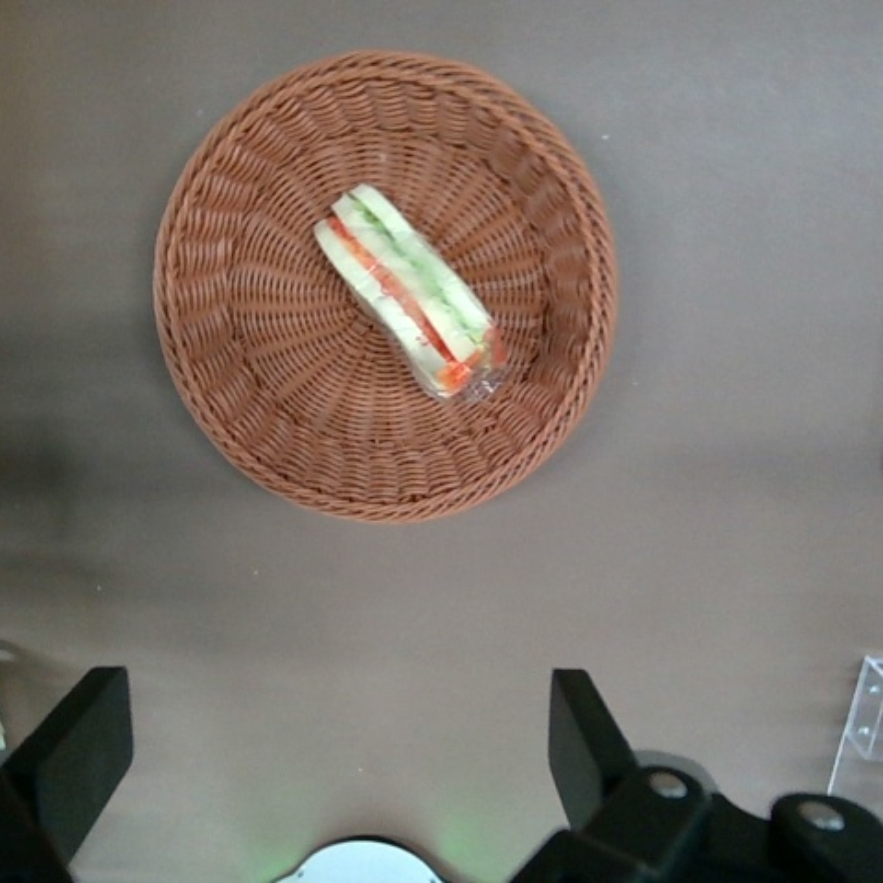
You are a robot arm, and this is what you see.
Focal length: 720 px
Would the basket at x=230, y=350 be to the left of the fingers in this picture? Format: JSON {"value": true}
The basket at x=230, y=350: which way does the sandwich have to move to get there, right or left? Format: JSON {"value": "left"}
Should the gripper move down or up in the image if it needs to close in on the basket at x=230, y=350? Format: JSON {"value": "up"}
